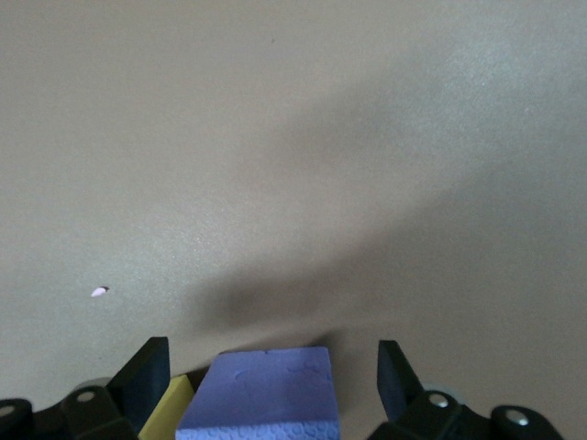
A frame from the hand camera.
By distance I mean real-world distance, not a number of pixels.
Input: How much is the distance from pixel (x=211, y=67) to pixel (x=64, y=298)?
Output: 143 millimetres
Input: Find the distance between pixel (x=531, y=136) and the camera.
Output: 175 millimetres
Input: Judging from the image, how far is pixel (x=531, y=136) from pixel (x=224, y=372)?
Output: 189 millimetres
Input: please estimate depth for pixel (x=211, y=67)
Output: 175 millimetres
